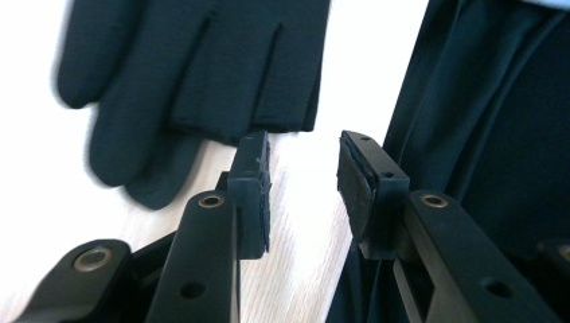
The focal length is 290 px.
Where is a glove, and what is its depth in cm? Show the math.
Pixel: (196, 70)
Opposite edges: (67, 104), (316, 104)
Size in pixels = 316 - 67 = 249 px
True size ≈ 10.8 cm
Distance = focal length × true size / size in pixels = 290 × 10.8 / 249 = 12.6 cm
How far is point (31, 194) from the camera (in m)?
0.128
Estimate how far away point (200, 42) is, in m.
0.124
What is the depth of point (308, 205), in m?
0.153
